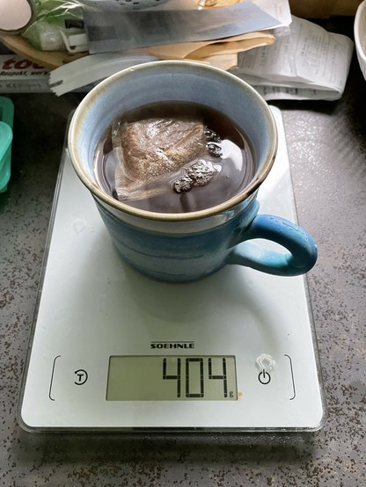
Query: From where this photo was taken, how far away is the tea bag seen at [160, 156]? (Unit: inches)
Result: approximately 14.4 inches
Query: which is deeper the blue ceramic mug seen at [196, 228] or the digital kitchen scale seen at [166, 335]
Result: the digital kitchen scale
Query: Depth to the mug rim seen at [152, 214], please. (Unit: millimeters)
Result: approximately 318 millimeters
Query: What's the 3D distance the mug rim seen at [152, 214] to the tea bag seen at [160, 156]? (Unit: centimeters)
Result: approximately 5.8 centimeters
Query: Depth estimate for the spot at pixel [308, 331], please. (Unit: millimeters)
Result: approximately 382 millimeters
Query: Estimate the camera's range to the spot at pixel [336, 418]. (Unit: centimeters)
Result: approximately 36.9 centimeters
